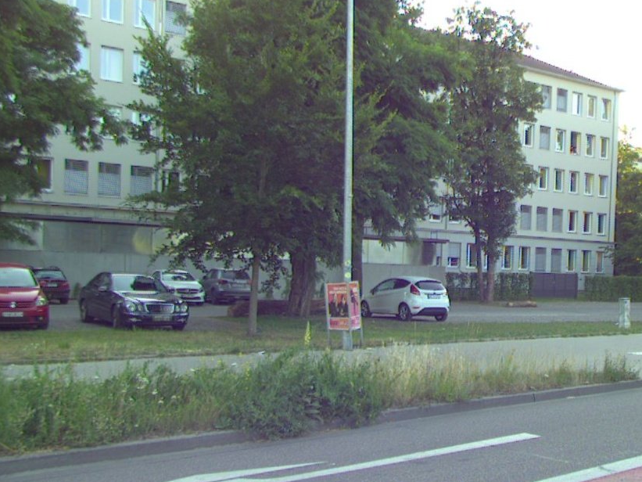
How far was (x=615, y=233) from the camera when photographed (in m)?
66.2

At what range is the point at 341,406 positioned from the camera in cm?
857

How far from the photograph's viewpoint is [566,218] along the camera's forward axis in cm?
6331

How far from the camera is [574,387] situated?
426 inches

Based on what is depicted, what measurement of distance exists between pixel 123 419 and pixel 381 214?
16641mm

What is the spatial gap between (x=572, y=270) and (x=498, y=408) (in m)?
44.5

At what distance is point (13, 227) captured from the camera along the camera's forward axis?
1248 inches

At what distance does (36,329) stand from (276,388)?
1210 cm

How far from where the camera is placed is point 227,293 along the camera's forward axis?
3406 cm

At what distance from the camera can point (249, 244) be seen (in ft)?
54.3

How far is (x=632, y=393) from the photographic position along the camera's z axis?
1071 centimetres

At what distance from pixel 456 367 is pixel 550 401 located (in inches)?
54.7

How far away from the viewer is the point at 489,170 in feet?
139

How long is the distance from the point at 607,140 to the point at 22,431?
65.9 metres

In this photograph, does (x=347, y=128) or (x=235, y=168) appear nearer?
(x=347, y=128)

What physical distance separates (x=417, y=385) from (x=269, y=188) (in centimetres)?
814

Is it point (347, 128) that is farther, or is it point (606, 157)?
point (606, 157)

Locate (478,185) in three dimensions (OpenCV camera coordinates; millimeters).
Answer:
(8566, -2891, 41400)

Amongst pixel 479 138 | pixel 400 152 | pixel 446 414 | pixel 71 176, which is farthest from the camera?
pixel 71 176

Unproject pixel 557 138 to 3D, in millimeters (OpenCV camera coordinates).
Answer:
(19609, -8149, 63133)

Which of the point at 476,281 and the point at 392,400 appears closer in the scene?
the point at 392,400

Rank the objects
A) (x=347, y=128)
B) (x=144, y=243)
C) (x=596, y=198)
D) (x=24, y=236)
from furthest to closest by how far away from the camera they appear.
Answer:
(x=596, y=198)
(x=144, y=243)
(x=24, y=236)
(x=347, y=128)

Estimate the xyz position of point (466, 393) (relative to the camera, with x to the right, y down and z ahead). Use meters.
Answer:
(1.84, 1.85, 9.59)
